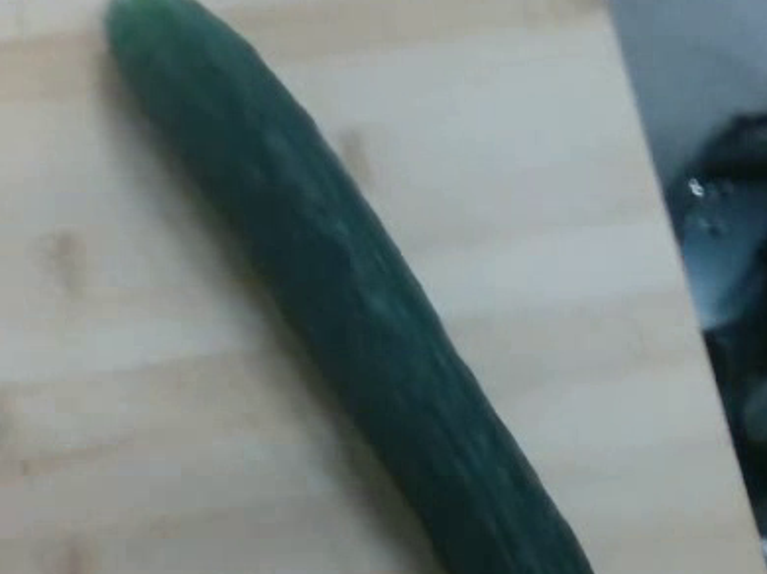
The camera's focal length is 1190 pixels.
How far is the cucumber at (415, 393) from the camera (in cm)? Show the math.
True size ≈ 3.4 cm
Endpoints: (361, 428), (464, 364)
Size in pixels = √((464 - 361)² + (428 - 364)²) = 121 px
Depth = focal length · true size / size in pixels = 1190 · 3.4 / 121 = 33.4 cm
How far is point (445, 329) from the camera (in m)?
0.358
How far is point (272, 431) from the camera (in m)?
0.350
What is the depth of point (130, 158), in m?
0.375
